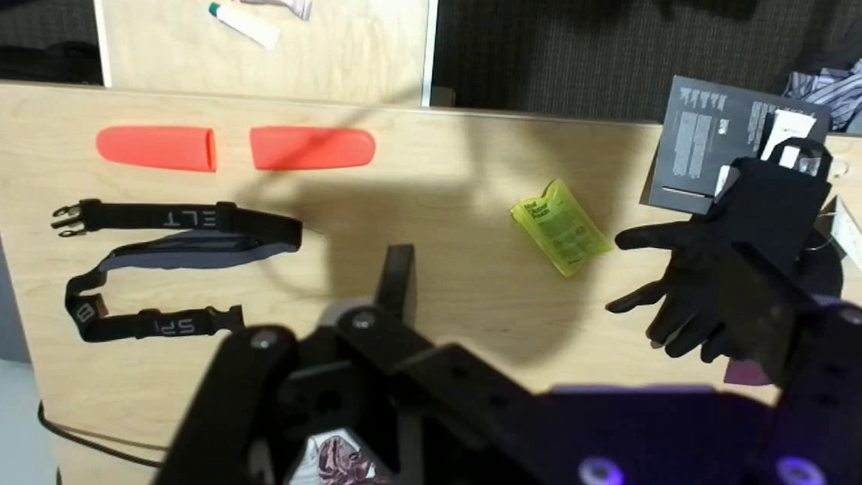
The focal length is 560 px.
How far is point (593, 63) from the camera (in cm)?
128.4
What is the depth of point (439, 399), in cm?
8.5
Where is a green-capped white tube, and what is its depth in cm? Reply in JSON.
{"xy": [245, 27], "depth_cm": 57.5}
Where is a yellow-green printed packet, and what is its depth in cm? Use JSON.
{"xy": [562, 229], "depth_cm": 56.3}
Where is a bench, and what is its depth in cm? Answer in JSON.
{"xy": [463, 279], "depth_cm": 60.2}
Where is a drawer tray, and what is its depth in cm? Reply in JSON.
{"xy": [363, 50], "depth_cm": 58.9}
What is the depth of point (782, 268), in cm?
52.8
